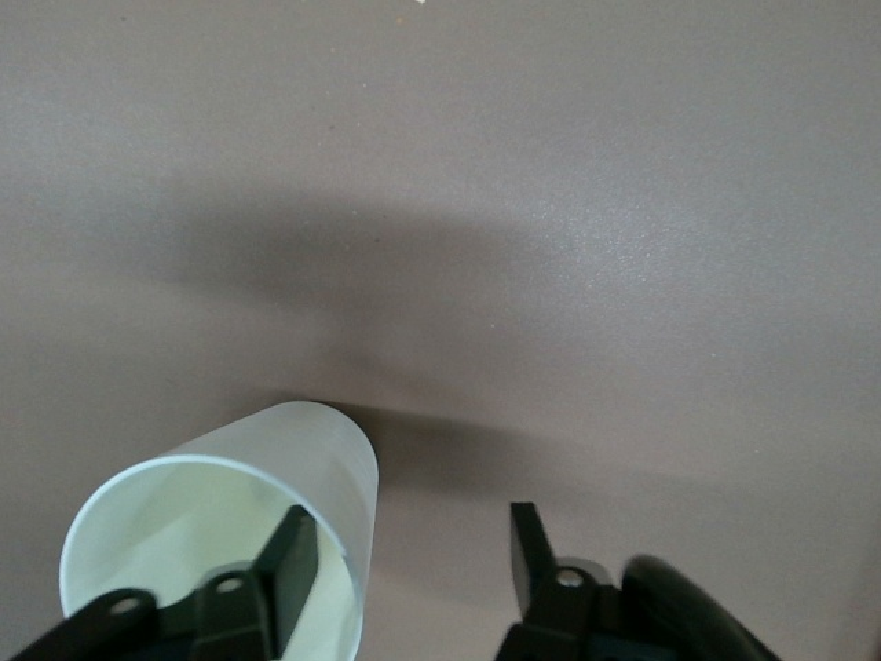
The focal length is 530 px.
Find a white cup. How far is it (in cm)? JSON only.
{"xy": [194, 510], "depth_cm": 18.1}
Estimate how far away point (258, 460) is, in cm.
12.6
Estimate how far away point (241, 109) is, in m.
0.187
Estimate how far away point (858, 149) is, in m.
0.178
